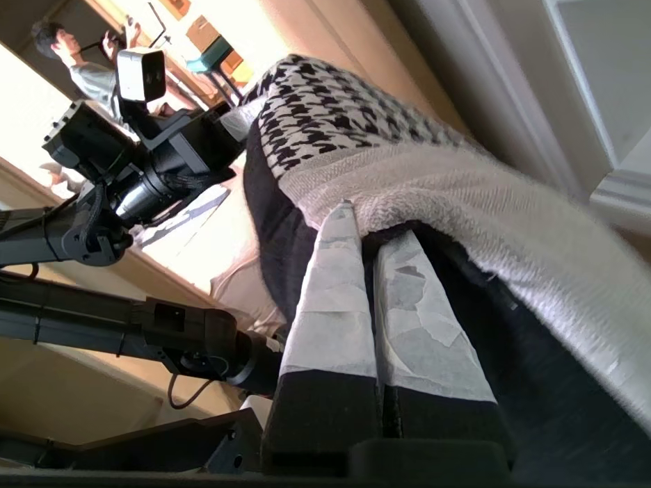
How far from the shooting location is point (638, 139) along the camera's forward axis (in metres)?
0.985

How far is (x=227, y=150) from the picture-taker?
0.417 meters

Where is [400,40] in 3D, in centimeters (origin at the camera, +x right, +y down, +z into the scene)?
(13.9, -37.8, 83.1)

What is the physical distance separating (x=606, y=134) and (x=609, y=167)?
0.100m

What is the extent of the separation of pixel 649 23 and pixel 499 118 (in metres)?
0.311

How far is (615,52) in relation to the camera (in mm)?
862

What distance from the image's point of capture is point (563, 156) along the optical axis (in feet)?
3.158

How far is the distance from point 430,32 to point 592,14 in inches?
11.37

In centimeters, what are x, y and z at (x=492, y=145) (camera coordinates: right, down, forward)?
(40.8, -24.2, 109.9)

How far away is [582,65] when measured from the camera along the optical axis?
2.806ft

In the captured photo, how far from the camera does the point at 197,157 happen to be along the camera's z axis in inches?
16.07

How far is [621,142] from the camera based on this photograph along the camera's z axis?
0.973 m

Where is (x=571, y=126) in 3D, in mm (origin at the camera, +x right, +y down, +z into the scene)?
(513, -246, 932)

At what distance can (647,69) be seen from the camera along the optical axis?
2.973 ft

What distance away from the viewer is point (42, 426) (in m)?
1.440
